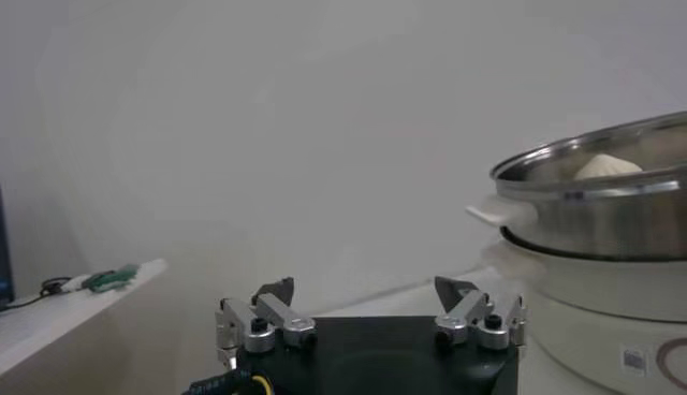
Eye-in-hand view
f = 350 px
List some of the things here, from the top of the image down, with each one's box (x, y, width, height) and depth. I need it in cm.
- stainless steel steamer pot: [467, 112, 220, 150]; 33.3 cm
- white electric cooker: [467, 112, 220, 282]; 29.5 cm
- black monitor: [0, 192, 14, 118]; 56.0 cm
- black cable: [0, 277, 71, 34]; 56.3 cm

